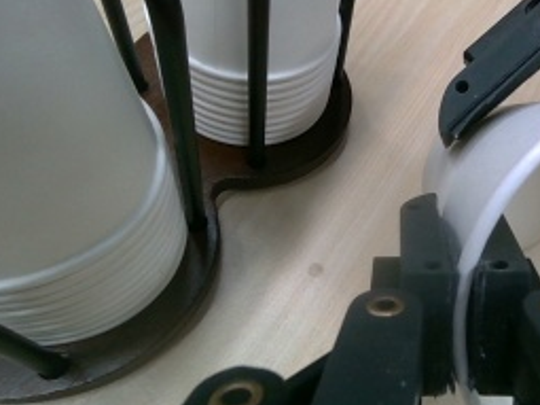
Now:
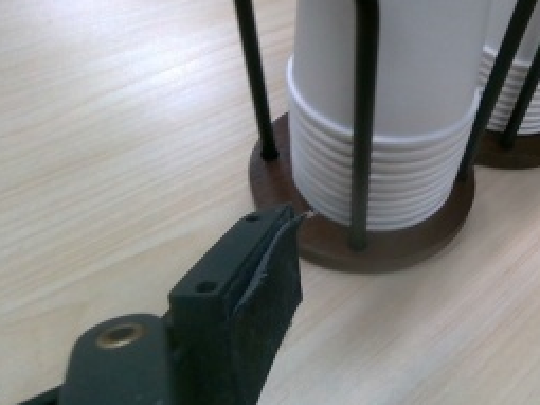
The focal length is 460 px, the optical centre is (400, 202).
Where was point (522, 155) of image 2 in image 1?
[279, 171]
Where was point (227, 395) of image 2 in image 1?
on the gripper
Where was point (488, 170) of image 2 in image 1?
[240, 197]
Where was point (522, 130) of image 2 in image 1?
[271, 140]
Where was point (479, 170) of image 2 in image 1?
[228, 201]
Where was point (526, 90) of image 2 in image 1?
[255, 103]
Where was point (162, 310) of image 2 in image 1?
out of view
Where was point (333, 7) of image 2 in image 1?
out of view
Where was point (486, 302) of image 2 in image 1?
hidden
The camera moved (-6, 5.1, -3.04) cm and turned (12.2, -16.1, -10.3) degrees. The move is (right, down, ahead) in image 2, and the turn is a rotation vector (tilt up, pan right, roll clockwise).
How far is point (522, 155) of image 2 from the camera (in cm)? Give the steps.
Same point in image 1: (279, 171)
Lens distortion: small
Without the rotation = (279, 171) rotated by (-12.2, 16.1, 10.3) degrees = (409, 260)
Disparity in x = 409 - 522 = -113 px
Pixels from centre = 409 - 400 = 9 px
Depth = (focal length * move right - pixels from centre * move ahead) / disparity = (460 * (-6) - 9 * (-3.04)) / (-113) = (-2760 - (-27.36)) / (-113) = -2732.64 / (-113) = 24.2 cm
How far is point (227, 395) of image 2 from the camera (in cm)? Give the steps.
Same point in image 1: it moves with the camera, so can't triangulate
Estimated depth ≈ 6.7 cm
